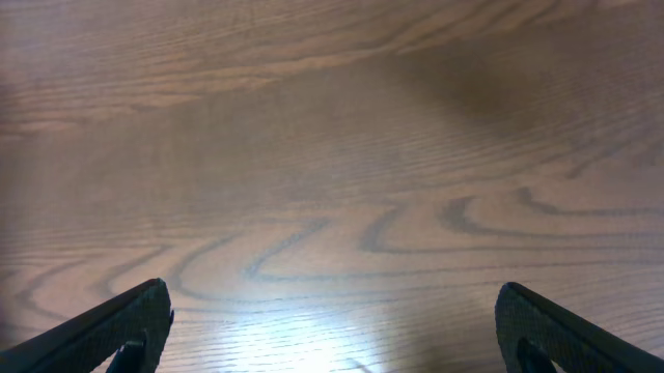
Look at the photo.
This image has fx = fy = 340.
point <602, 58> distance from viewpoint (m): 0.361
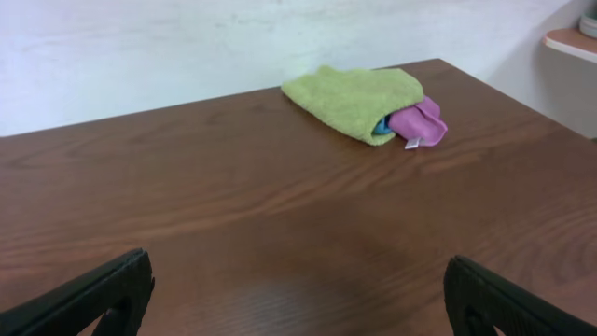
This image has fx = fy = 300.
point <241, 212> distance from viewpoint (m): 0.386
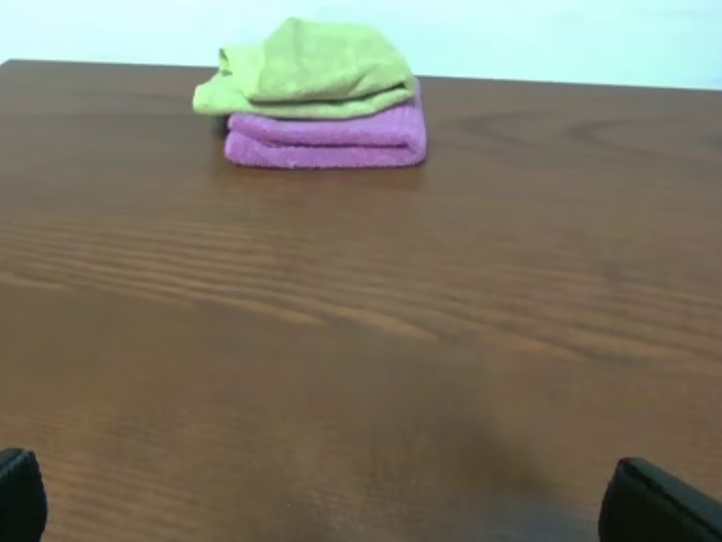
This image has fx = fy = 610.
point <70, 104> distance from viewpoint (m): 0.583
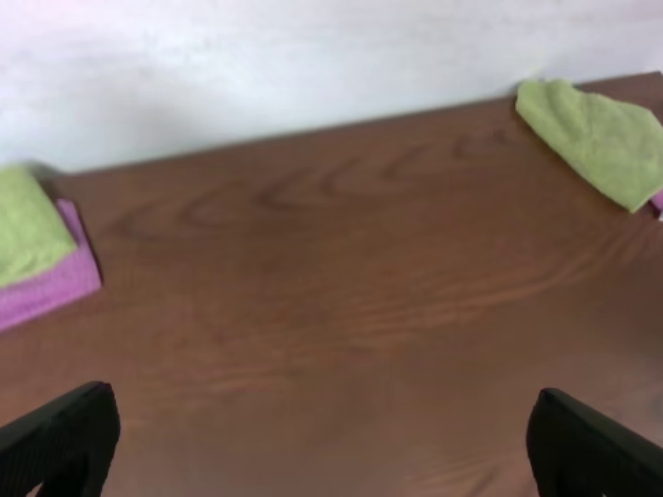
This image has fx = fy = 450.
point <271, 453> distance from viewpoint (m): 0.501
